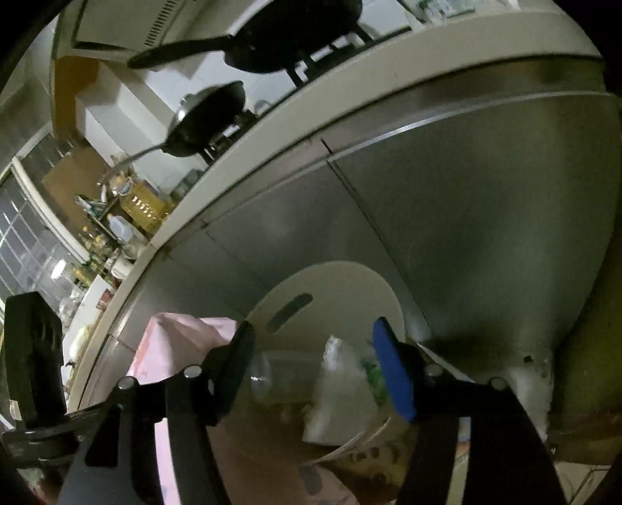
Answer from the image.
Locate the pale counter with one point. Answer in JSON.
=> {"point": [350, 97]}
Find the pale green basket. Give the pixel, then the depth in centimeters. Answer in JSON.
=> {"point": null, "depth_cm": null}
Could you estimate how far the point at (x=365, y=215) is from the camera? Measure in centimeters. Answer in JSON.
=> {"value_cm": 29.8}
